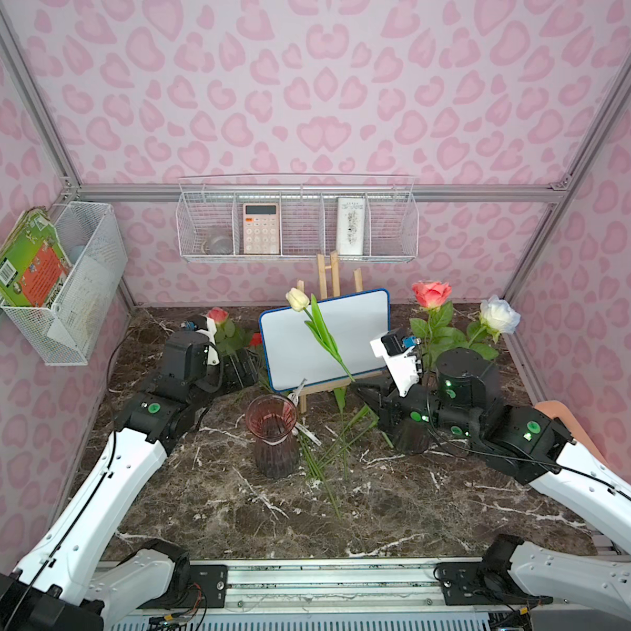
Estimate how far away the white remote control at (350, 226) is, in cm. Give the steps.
Opposite edges: (350, 197), (350, 256)
Actual size ≈ 13.6 cm
Size in pixels = 256 - 197 = 59 px
Focal length ≈ 390 px
Depth = focal length · actual size / size in pixels = 390 · 13.6 / 59 = 89.9 cm
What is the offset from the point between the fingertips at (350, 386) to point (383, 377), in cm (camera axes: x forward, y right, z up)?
-4.3, 4.5, 2.0
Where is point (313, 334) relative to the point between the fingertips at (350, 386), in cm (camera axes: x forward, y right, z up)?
2.9, -6.0, 8.7
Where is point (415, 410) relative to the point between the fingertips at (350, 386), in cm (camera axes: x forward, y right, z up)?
-9.5, 7.9, -2.1
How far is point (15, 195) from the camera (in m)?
0.79
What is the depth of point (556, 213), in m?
1.00
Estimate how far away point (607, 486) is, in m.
0.43
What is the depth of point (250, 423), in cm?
75.4
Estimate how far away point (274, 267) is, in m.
1.18
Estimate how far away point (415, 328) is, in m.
0.76
